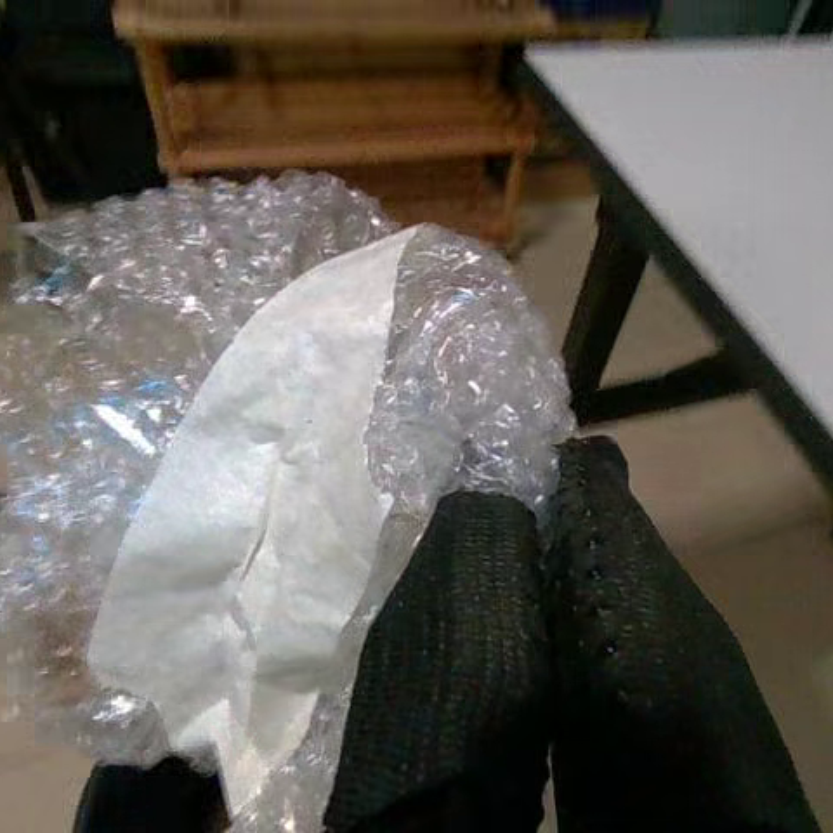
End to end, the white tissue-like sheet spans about 88mm.
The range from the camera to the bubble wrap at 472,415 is 93mm.
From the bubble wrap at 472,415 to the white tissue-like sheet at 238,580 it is 49mm.
